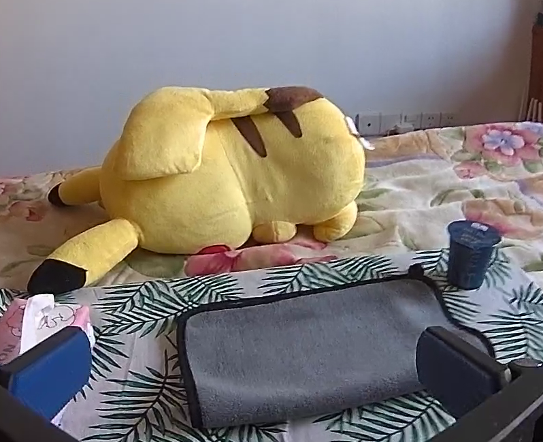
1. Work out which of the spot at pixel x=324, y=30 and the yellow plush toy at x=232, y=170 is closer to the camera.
The yellow plush toy at x=232, y=170
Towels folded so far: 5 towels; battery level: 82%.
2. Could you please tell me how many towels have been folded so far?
5 towels.
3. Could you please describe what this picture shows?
A large plush toy lies on floral bedding behind a leaf-patterned cloth holding a folded towel, a small cup and a pink packet, with gripper fingers visible at the bottom edges.
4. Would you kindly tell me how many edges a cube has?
A cube has 12 edges.
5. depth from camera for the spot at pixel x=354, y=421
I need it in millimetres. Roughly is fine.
408 mm
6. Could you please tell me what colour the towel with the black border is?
The towel is grey.
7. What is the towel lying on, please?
The leaf-patterned cloth.
